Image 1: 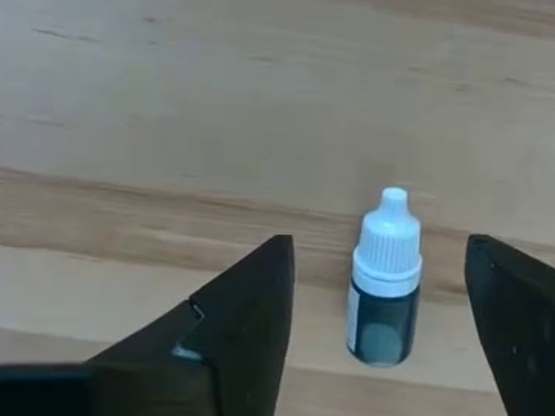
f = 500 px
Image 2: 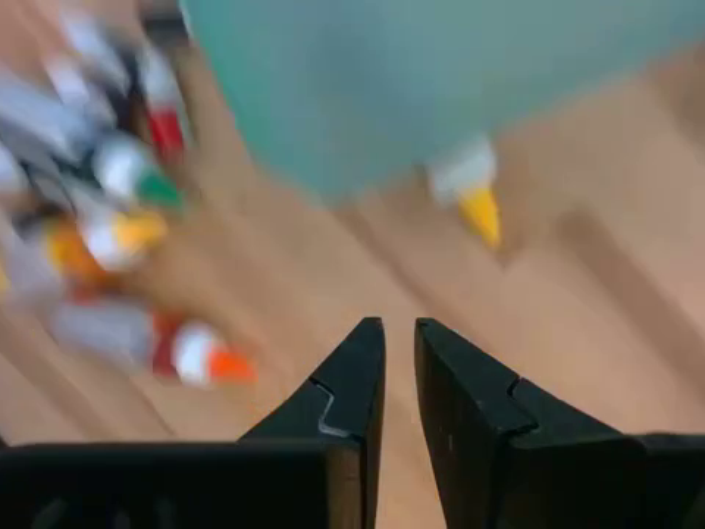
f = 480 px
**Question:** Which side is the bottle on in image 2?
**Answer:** left

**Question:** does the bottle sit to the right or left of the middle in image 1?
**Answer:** right

